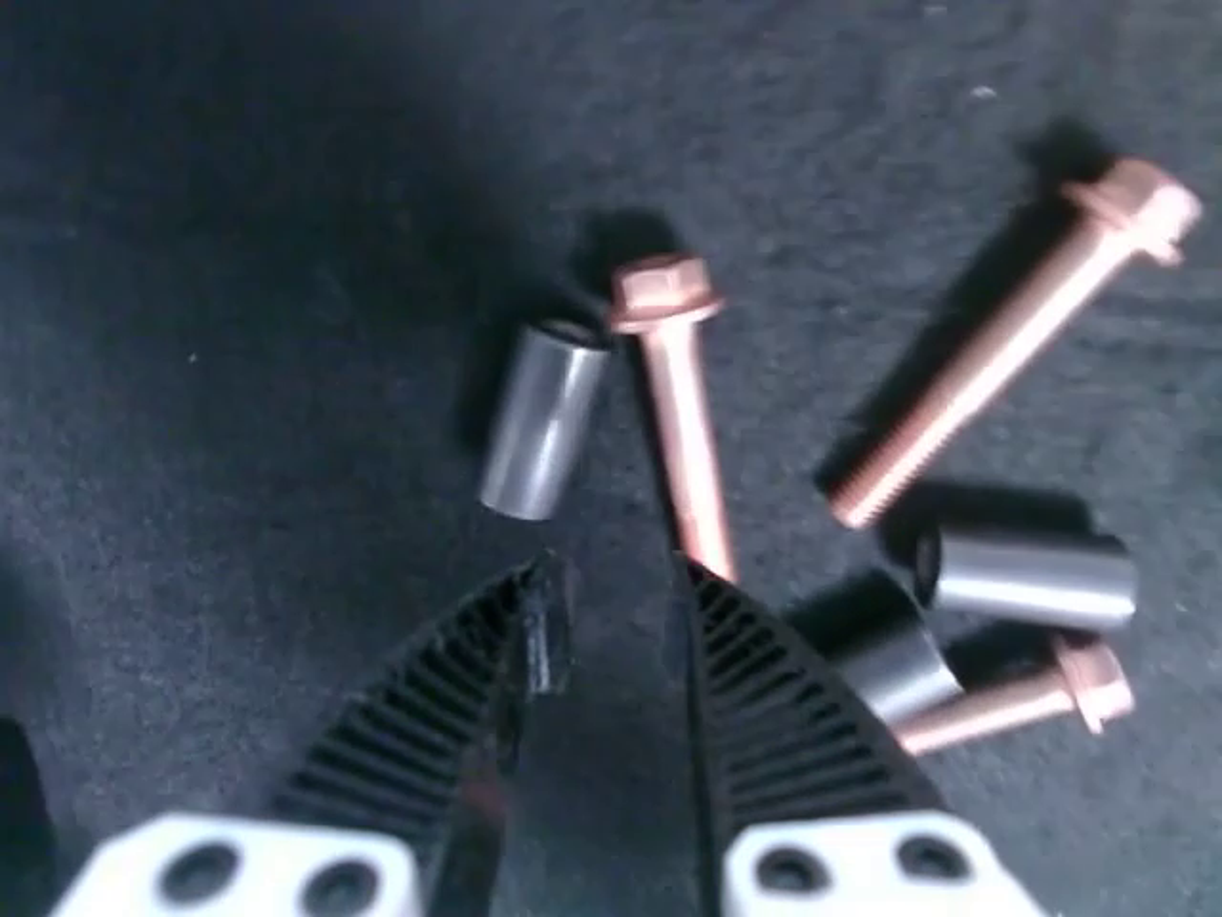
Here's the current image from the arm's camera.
How big is the short grey metal sleeve located at 562,354 along its longest side?
Answer:
0.041 m.
Jaw opening for the short grey metal sleeve located at 562,354?
Answer:
0.017 m.
Let me know the depth of the short grey metal sleeve located at 562,354.
Answer:
0.166 m.
